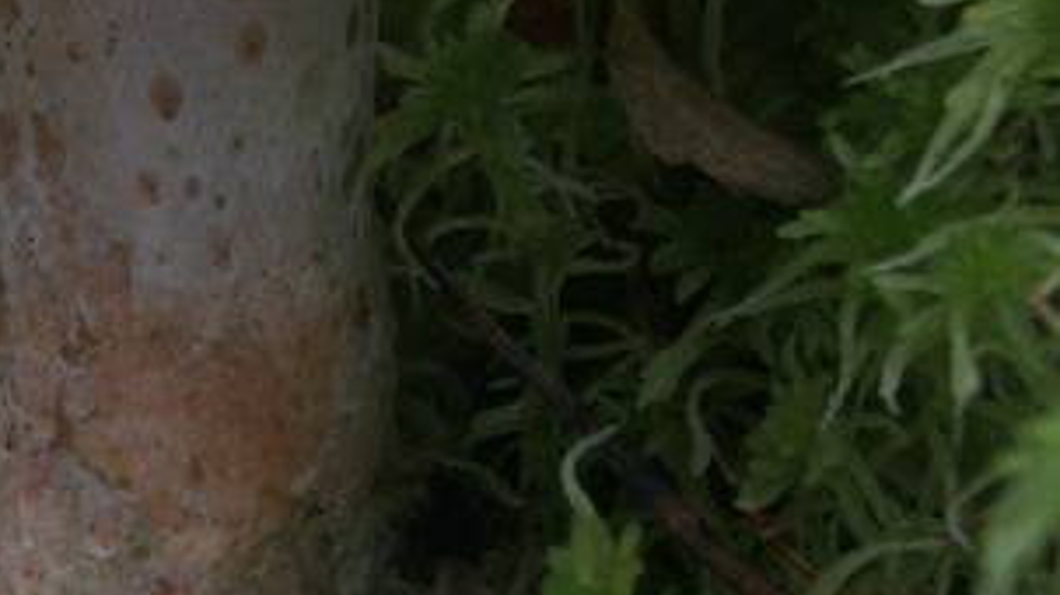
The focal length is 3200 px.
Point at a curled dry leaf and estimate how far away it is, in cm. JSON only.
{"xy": [704, 124], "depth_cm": 18.3}
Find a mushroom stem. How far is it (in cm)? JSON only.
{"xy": [162, 365], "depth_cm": 17.8}
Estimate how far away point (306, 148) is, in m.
0.178
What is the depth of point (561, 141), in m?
0.193
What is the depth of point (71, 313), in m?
0.179
